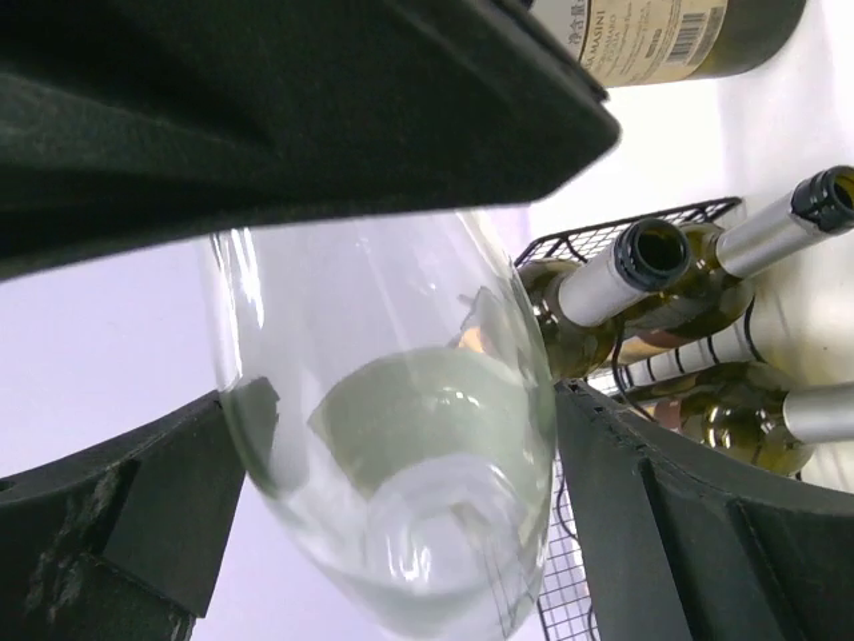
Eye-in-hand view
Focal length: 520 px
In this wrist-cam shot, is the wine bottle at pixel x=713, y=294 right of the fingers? Yes
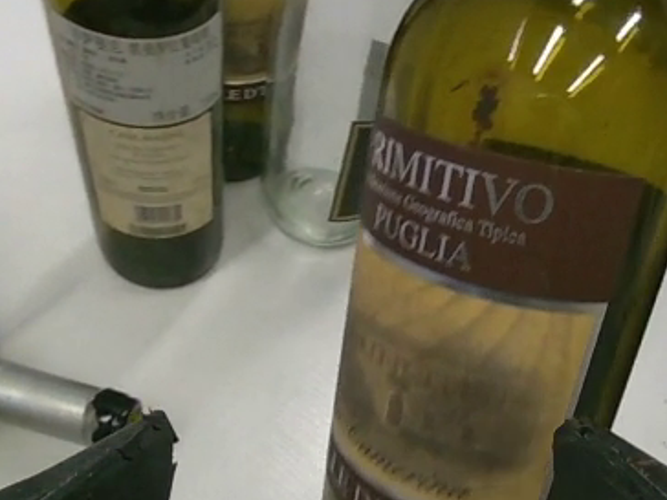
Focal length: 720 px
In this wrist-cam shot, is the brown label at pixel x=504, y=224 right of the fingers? Yes
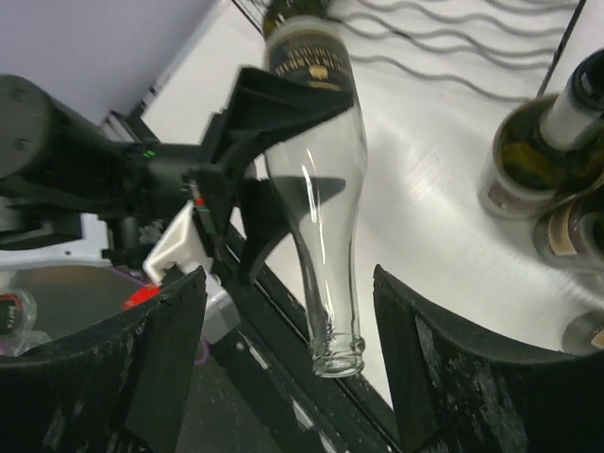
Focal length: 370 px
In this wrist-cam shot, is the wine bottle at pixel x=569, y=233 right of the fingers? Yes
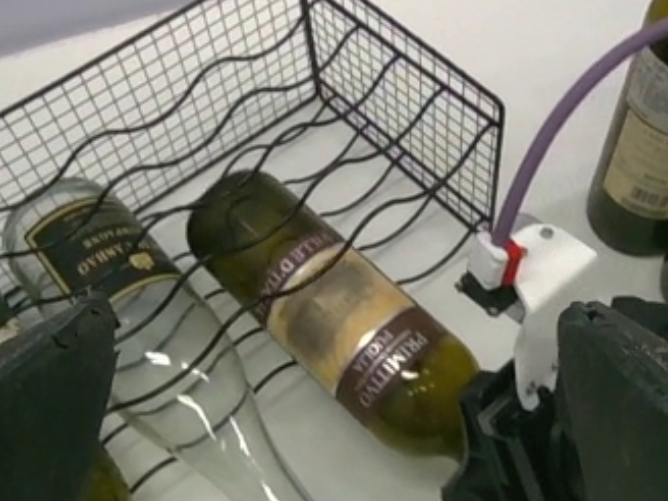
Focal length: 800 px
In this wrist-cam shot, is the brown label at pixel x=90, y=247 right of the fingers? No
